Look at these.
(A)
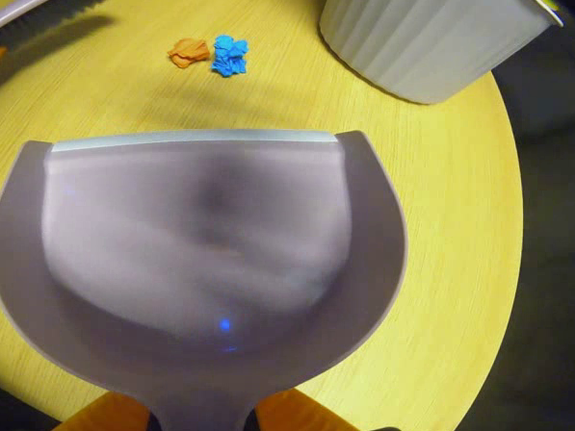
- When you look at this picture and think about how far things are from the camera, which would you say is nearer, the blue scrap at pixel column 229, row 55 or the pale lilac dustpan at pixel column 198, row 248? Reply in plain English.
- Pretty sure it's the pale lilac dustpan.
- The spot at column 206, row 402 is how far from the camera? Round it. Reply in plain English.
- Close to 10 centimeters.
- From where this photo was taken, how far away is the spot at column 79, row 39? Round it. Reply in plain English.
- Roughly 24 centimeters from the viewpoint.
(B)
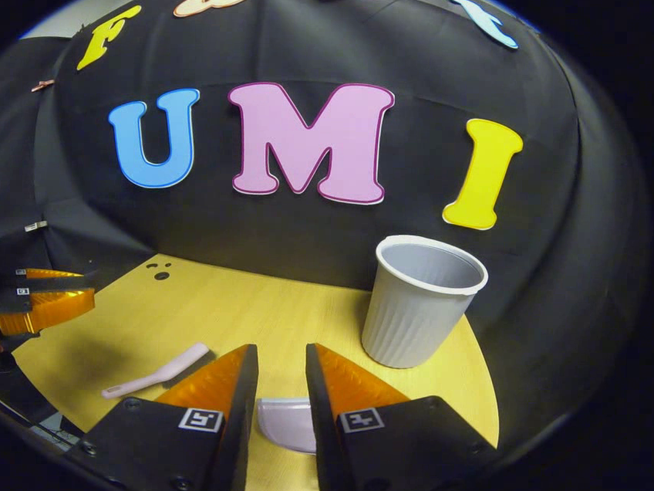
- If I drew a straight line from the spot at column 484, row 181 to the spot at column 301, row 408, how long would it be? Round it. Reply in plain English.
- Best guess: 62 centimeters.
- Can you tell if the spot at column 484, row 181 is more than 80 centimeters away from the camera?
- No.
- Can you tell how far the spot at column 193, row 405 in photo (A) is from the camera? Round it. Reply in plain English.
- About 9 centimeters.
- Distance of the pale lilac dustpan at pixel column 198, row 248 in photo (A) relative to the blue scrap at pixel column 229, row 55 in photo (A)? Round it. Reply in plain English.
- My estimate is 21 centimeters.
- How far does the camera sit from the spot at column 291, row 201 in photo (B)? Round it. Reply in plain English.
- Depth: 55 centimeters.
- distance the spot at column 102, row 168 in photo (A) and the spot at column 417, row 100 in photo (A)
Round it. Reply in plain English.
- Estimated: 33 centimeters.
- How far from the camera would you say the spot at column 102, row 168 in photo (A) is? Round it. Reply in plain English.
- Depth: 16 centimeters.
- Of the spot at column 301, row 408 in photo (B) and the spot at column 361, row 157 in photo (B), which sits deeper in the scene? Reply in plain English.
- The spot at column 361, row 157 in photo (B), it's more distant.
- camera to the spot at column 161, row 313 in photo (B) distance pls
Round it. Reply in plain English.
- 50 centimeters, roughly.
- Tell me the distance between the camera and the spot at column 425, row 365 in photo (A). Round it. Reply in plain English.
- The spot at column 425, row 365 in photo (A) sits about 24 centimeters away.
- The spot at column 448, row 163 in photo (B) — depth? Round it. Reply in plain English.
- Estimated at 46 centimeters.
